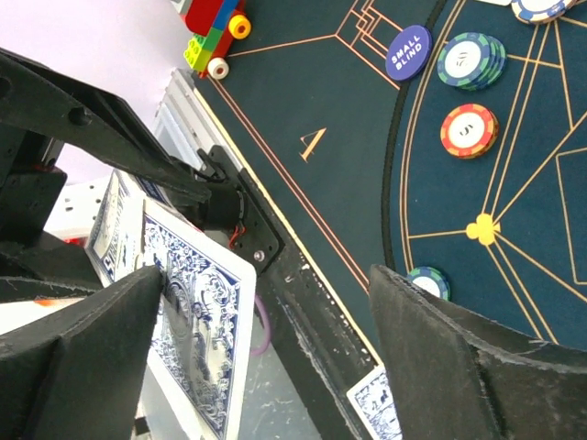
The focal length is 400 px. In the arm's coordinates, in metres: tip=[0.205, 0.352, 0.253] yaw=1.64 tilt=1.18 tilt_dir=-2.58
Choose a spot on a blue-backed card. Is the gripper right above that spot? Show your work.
Blue-backed card: at (370, 396)
Spot straight below the gripper: (262, 295)
Gap right in the image ≈ -0.122 m, ignoring height (the point only appears right of the landing spot because of the viewpoint)
Gap up in the image ≈ -0.106 m
Image right, in the arm's axes = (cos(yaw), sin(yaw)) = (cos(1.64), sin(1.64)) = (-0.069, 0.998)
Image up, in the arm's axes = (-sin(yaw), cos(yaw)) = (-0.998, -0.069)
Move = gap right × image right + gap up × image up = -0.122 × (-0.069, 0.998) + (-0.106) × (-0.998, -0.069) = (0.114, -0.114) m
New position = tip + move = (0.205, 0.352) + (0.114, -0.114) = (0.319, 0.238) m
Distance to move = √(0.114² + (-0.114)²) = 0.161 m
Lined up (within 0.02 m)? 0.161 ≥ 0.02, so no
